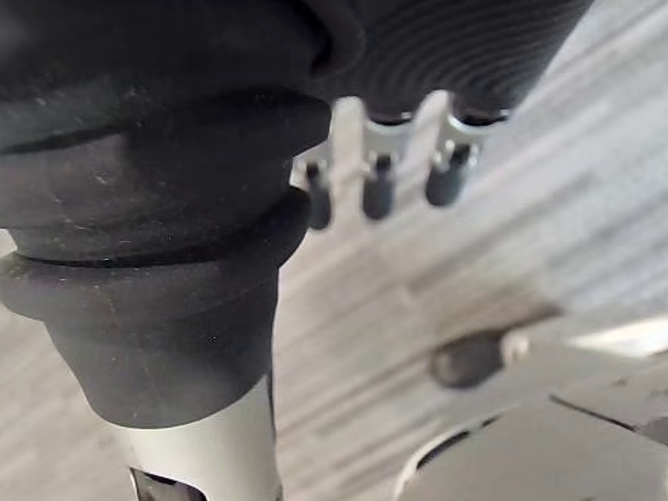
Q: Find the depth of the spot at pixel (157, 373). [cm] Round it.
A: 7 cm
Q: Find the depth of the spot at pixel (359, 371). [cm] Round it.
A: 56 cm
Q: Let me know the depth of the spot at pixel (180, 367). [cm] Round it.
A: 7 cm
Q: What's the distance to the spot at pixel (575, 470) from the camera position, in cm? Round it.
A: 14 cm
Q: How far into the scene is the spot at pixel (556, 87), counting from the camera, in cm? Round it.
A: 54 cm
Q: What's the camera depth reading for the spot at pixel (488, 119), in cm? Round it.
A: 13 cm
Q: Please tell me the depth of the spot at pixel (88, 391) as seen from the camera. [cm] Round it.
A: 7 cm
